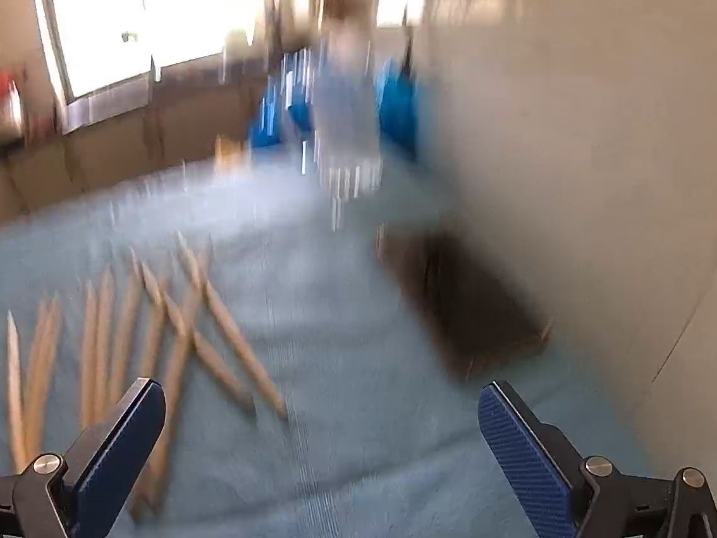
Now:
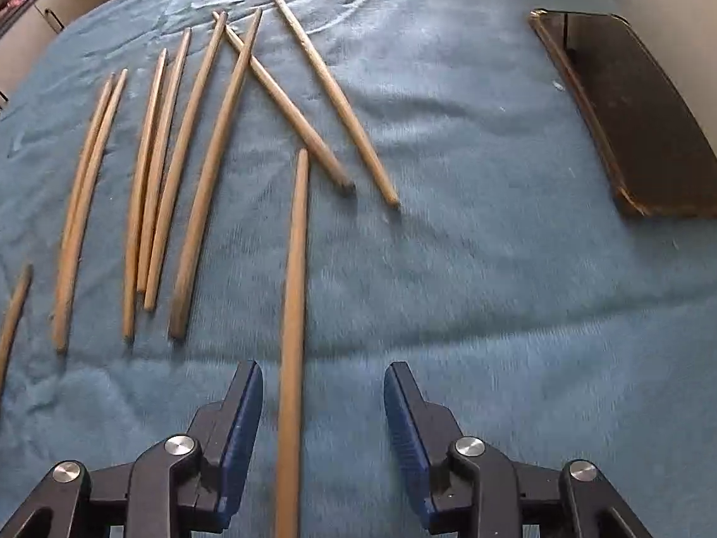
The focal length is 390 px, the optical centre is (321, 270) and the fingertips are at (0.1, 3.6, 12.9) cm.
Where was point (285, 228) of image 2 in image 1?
[207, 435]
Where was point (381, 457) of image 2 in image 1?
out of view
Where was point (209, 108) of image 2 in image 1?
[137, 345]
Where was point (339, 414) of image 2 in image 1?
out of view
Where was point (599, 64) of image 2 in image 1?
[432, 270]
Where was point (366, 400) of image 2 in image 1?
[280, 537]
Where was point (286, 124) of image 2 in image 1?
[198, 359]
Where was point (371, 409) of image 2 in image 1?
out of view
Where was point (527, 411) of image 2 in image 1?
[401, 521]
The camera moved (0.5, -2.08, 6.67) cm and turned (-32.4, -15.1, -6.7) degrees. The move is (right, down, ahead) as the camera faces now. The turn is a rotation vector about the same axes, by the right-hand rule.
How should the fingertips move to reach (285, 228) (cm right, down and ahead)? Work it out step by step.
Same point in image 1: (207, 435)
Lens distortion: too large to triangulate
Estimated depth ≈ 16.8 cm
Right of the camera = (x - centre x) · depth / focal length = (285 - 321) · 16.8 / 390 = -1.6 cm
Down from the camera = (y - centre y) · depth / focal length = (228 - 270) · 16.8 / 390 = -1.8 cm
Offset = (right, down, depth) - fingertips = (-1.6, -1.8, 16.8) - (0.1, 3.6, 12.9) = (-1.7, -5.4, 3.9) cm
Would closing now pinch that exact spot? no
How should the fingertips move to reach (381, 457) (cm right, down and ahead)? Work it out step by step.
Same point in image 1: out of view, so can't triangulate
Estimated depth ≈ 12.1 cm
Right of the camera ≈ 2.1 cm
Down from the camera ≈ 6.4 cm
Offset = (right, down, depth) - fingertips = (2.1, 6.4, 12.1) - (0.1, 3.6, 12.9) = (2.0, 2.8, -0.8) cm
Would closing now pinch that exact spot? no
